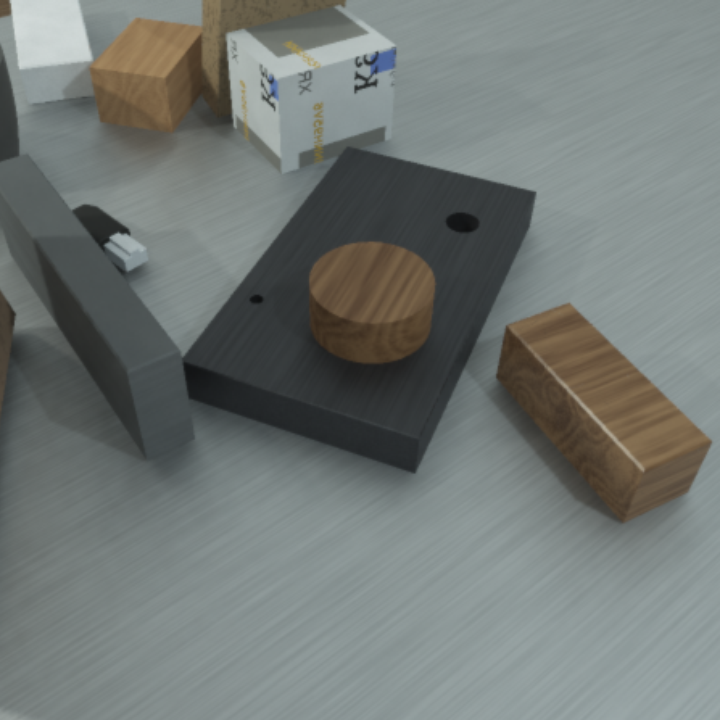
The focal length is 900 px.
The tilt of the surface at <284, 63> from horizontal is 0 degrees.
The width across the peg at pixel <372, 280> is 4.6 centimetres.
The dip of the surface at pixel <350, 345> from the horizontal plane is 90 degrees.
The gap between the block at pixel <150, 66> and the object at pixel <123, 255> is 8.1 centimetres.
